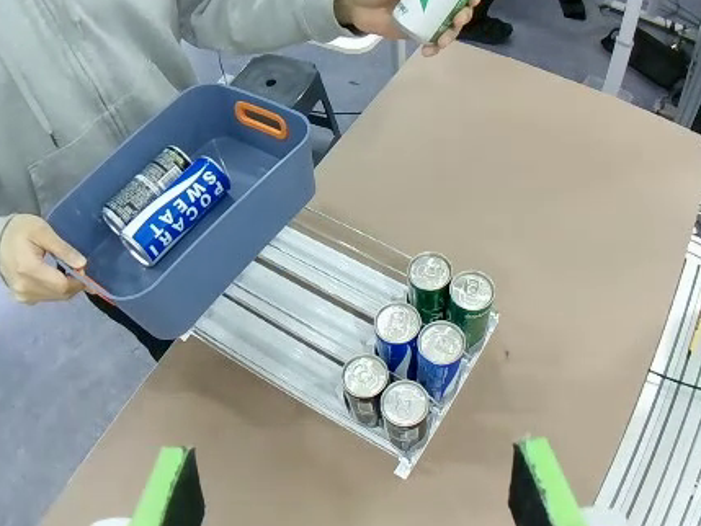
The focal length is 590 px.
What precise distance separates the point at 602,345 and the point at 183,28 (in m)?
0.745

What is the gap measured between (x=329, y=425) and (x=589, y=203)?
52.5cm

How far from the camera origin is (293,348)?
0.781 metres

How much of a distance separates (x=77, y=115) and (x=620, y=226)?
78.6 cm

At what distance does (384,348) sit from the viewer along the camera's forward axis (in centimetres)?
64.5

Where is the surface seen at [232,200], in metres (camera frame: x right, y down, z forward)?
(-0.137, -0.074, 0.675)

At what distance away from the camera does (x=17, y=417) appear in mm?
1694

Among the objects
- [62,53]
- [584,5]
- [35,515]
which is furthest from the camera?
[584,5]

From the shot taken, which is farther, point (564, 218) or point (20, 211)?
point (564, 218)

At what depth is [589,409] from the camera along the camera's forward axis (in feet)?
2.312

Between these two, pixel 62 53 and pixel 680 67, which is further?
pixel 680 67

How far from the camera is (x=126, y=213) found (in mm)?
626

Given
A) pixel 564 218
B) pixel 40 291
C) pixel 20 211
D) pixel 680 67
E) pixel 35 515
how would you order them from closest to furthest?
pixel 40 291, pixel 20 211, pixel 564 218, pixel 35 515, pixel 680 67

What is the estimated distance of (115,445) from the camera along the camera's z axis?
73.1cm

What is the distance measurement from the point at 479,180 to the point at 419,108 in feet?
0.629

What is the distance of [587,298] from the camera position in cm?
78.9

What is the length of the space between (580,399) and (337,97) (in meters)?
1.896

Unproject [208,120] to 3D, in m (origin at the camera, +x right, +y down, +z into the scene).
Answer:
(-0.180, -0.181, 0.714)

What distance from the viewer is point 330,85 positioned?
240.7cm

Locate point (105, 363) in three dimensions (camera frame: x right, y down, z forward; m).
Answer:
(-0.800, 0.326, 1.787)

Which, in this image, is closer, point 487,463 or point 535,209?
point 487,463

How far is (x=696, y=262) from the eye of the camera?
0.955 metres

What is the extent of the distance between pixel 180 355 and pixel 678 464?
0.765m
